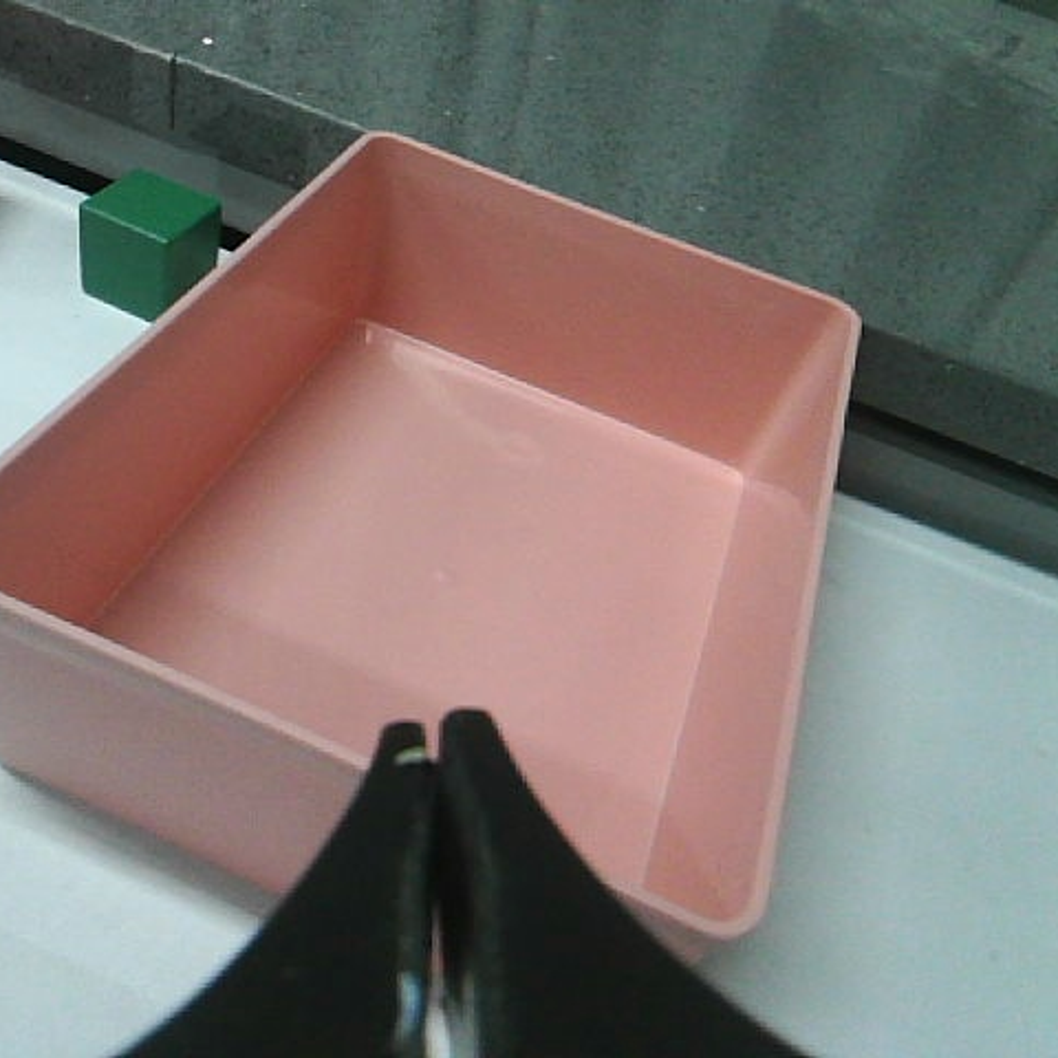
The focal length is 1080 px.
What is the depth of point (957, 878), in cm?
40.8
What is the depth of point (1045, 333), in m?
0.527
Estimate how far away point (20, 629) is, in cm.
28.6
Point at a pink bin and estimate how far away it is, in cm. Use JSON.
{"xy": [486, 446], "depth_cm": 52.0}
